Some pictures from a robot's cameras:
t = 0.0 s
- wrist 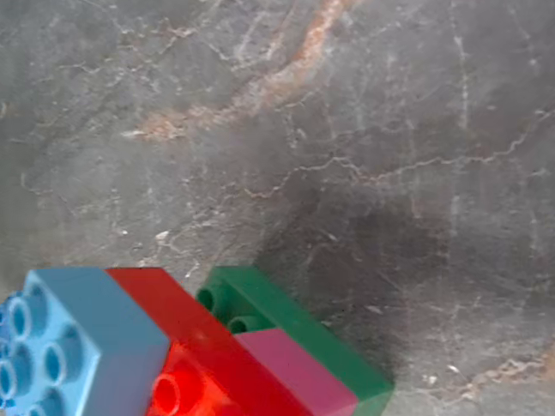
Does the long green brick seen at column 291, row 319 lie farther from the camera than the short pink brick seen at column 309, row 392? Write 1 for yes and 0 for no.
1

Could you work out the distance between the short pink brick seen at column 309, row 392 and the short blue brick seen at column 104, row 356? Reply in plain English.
~0.049m

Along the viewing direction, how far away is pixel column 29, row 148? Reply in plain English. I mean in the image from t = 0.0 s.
Roughly 0.295m.

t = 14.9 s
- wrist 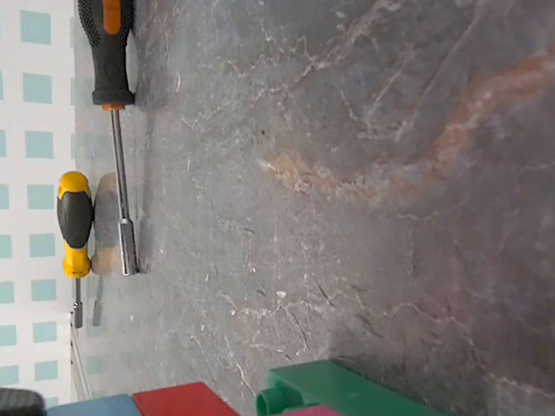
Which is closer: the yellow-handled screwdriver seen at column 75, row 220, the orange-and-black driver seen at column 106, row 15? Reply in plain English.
The orange-and-black driver is closer.

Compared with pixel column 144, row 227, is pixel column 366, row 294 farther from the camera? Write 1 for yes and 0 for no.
0

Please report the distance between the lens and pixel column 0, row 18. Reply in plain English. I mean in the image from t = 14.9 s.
I'd say 0.647m.

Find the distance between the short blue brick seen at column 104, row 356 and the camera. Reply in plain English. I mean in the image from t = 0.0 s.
That's 0.120m.

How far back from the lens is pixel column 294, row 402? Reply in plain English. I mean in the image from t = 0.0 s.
About 0.129m.

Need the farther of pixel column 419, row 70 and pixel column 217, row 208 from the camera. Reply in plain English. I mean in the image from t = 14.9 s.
That would be pixel column 217, row 208.

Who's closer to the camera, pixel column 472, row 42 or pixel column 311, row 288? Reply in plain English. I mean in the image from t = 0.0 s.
Should be pixel column 472, row 42.

